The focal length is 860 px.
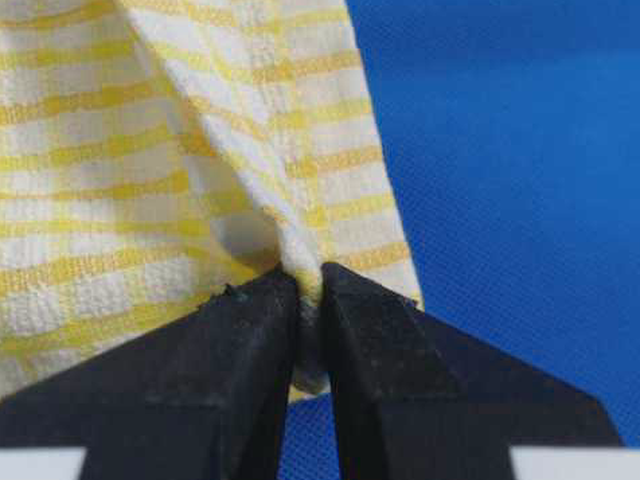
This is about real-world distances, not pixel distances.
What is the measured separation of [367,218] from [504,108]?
5.6cm

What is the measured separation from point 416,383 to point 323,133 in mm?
110

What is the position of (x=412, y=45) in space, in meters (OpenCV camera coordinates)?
(0.025, -0.052, 0.230)

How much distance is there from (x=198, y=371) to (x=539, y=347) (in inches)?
4.87

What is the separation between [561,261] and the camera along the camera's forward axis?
213 millimetres

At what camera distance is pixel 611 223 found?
0.715 feet

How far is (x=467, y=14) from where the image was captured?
0.771 ft

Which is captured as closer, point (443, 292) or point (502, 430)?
point (502, 430)

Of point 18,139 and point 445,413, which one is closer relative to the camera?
point 445,413

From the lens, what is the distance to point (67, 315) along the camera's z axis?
17.3cm

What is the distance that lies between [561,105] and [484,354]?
5.30 inches

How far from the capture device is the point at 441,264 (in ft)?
0.690

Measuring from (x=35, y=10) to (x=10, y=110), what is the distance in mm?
26

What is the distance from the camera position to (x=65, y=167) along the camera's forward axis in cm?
19.5

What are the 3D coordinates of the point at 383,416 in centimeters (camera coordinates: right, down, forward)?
(0.7, 2.0, 9.5)

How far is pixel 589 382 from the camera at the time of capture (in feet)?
0.670

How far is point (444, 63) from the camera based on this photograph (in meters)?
0.229

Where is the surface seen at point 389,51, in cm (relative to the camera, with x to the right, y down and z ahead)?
(1.8, -5.0, 22.8)

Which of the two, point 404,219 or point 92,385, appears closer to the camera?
point 92,385

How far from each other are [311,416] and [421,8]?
0.114 m

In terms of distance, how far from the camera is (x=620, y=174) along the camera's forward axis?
0.223 metres
